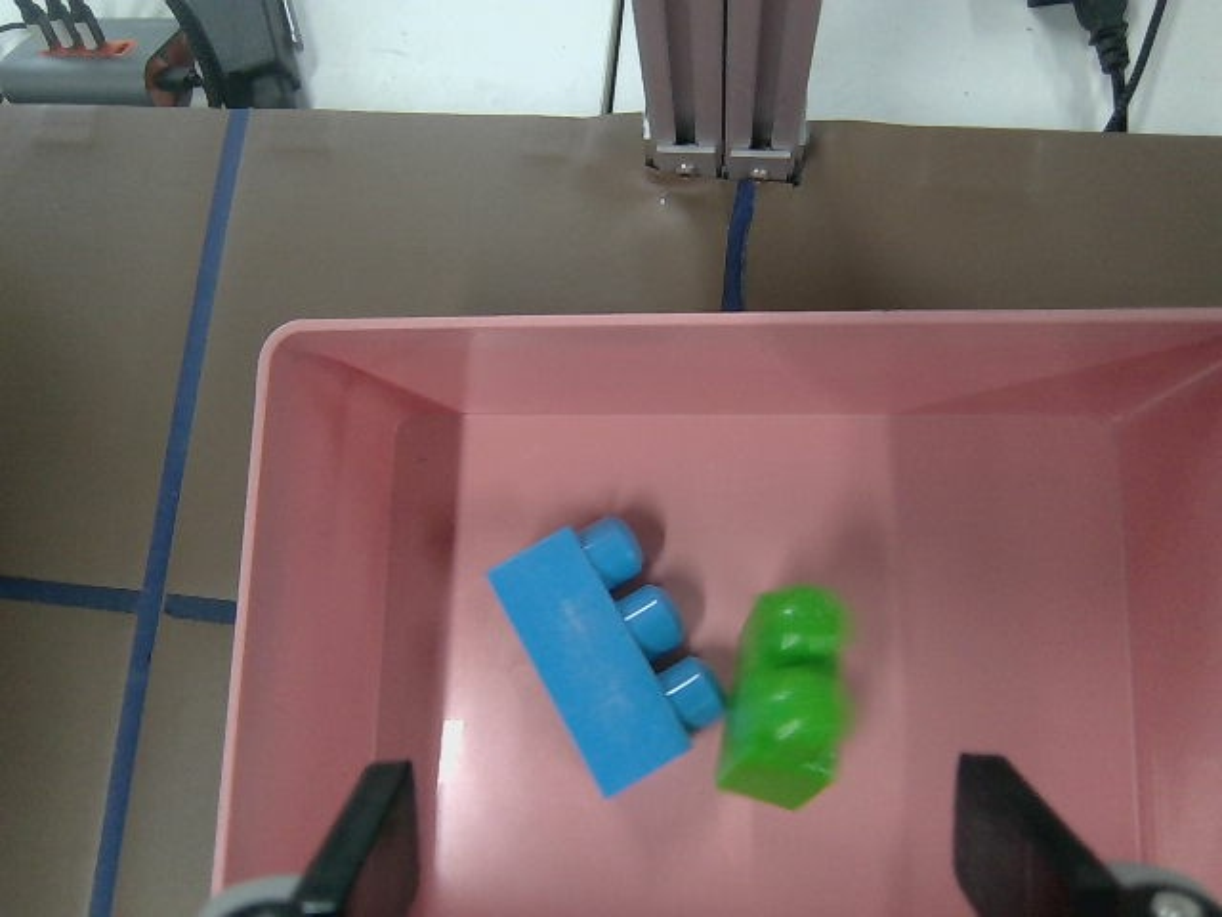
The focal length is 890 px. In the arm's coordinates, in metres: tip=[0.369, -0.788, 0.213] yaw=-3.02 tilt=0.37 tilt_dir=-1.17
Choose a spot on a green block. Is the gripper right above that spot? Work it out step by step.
Green block: at (781, 698)
Where the gripper would land: (703, 723)
Error right in the image ≈ 0.027 m
Error up in the image ≈ 0.009 m
Image right, in the arm's axes = (cos(yaw), sin(yaw)) = (cos(-3.02), sin(-3.02)) = (-0.993, -0.121)
Image up, in the arm's axes = (-sin(yaw), cos(yaw)) = (0.121, -0.993)
Move = error right × image right + error up × image up = 0.027 × (-0.993, -0.121) + 0.009 × (0.121, -0.993) = (-0.026, -0.012) m
Goal = tip + move = (0.369, -0.788) + (-0.026, -0.012) = (0.343, -0.800) m
Distance to move = √((-0.026)² + (-0.012)²) = 0.029 m
Lined up (within 0.02 m)? 0.029 ≥ 0.02, so no
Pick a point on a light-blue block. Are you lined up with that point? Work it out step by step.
Light-blue block: at (600, 661)
Where the gripper would land: (703, 723)
Error right in the image ≈ -0.038 m
Error up in the image ≈ 0.023 m
Image right, in the arm's axes = (cos(yaw), sin(yaw)) = (cos(-3.02), sin(-3.02)) = (-0.993, -0.121)
Image up, in the arm's axes = (-sin(yaw), cos(yaw)) = (0.121, -0.993)
Move = error right × image right + error up × image up = -0.038 × (-0.993, -0.121) + 0.023 × (0.121, -0.993) = (0.041, -0.018) m
Goal = tip + move = (0.369, -0.788) + (0.041, -0.018) = (0.410, -0.806) m
Distance to move = √(0.041² + (-0.018)²) = 0.045 m
Lined up (within 0.02 m)? 0.045 ≥ 0.02, so no
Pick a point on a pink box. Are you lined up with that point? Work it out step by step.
Pink box: at (323, 614)
Where the gripper would land: (703, 723)
Error right in the image ≈ -0.139 m
Error up in the image ≈ 0.042 m
Image right, in the arm's axes = (cos(yaw), sin(yaw)) = (cos(-3.02), sin(-3.02)) = (-0.993, -0.121)
Image up, in the arm's axes = (-sin(yaw), cos(yaw)) = (0.121, -0.993)
Move = error right × image right + error up × image up = -0.139 × (-0.993, -0.121) + 0.042 × (0.121, -0.993) = (0.143, -0.025) m
Goal = tip + move = (0.369, -0.788) + (0.143, -0.025) = (0.512, -0.813) m
Distance to move = √(0.143² + (-0.025)²) = 0.145 m
Lined up (within 0.02 m)? 0.145 ≥ 0.02, so no
